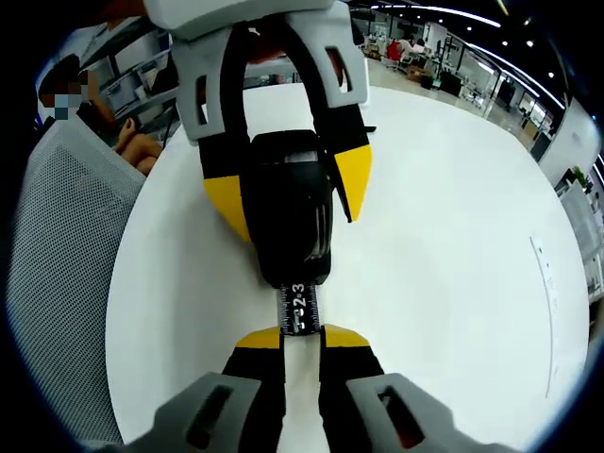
### the tape measure at (298, 309), width
Give it in millimeters. Just the number.
24

